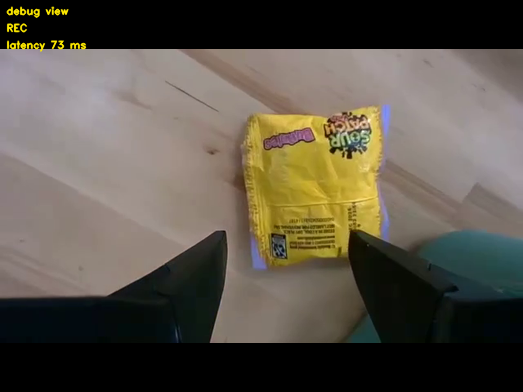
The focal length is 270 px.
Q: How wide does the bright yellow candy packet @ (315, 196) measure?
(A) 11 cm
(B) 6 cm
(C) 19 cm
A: B
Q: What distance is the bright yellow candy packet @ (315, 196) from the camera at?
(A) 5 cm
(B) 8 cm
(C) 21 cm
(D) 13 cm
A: D
